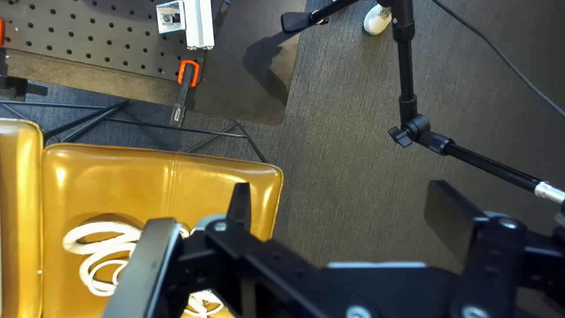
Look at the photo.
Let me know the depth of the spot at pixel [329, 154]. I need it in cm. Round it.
About 156 cm
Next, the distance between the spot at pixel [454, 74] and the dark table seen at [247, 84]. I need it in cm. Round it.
About 144 cm
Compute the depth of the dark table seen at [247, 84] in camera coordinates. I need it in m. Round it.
About 0.56 m
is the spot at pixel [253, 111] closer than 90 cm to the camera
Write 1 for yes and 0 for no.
1
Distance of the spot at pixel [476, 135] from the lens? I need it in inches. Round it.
About 68 in
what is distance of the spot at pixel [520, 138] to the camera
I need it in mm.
About 1812 mm
